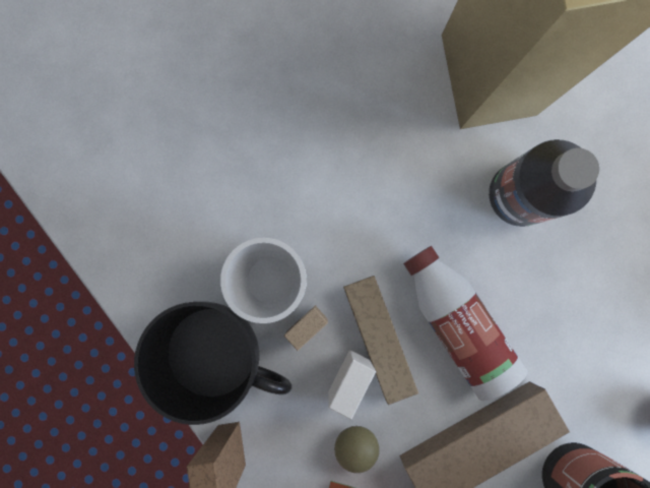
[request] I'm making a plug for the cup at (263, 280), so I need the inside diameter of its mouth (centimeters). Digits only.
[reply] 6
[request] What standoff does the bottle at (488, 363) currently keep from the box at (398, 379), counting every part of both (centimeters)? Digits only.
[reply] 3
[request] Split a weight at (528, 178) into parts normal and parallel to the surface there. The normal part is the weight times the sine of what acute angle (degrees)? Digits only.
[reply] 35
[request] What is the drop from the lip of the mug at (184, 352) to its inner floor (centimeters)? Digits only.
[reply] 7
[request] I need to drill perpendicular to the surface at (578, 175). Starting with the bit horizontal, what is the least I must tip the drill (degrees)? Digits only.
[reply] 90
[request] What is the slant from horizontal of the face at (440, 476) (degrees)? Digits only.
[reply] 0
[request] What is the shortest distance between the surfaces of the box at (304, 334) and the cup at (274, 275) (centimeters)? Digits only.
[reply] 1
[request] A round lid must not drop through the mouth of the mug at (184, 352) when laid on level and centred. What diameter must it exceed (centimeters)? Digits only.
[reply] 9
